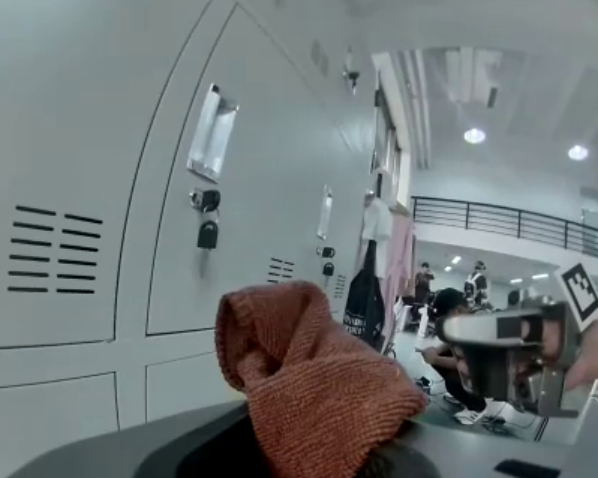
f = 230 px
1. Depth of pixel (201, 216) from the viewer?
22.8 cm.
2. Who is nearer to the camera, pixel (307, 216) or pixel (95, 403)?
Pixel (95, 403).
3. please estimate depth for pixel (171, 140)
19.6 cm.
